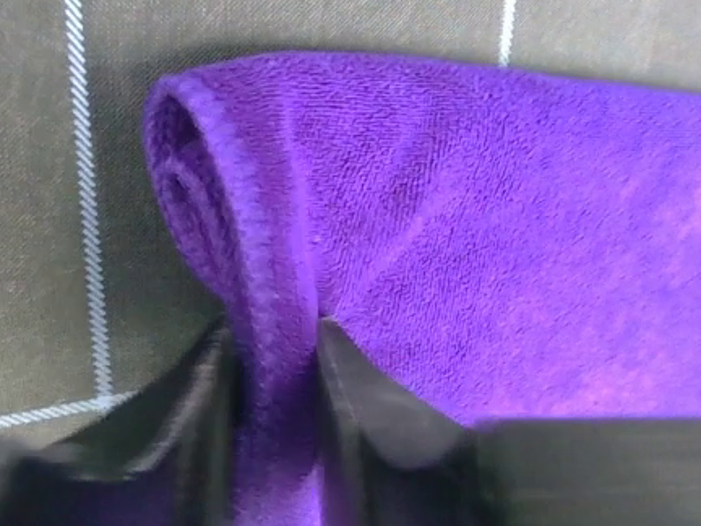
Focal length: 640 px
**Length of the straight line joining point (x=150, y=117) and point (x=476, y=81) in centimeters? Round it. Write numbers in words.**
Eight centimetres

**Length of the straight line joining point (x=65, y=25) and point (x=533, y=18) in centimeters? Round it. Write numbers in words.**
Eleven centimetres

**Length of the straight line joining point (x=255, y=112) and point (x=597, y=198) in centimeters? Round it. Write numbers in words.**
Eleven centimetres

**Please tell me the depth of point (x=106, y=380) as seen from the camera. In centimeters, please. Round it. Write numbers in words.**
Fourteen centimetres

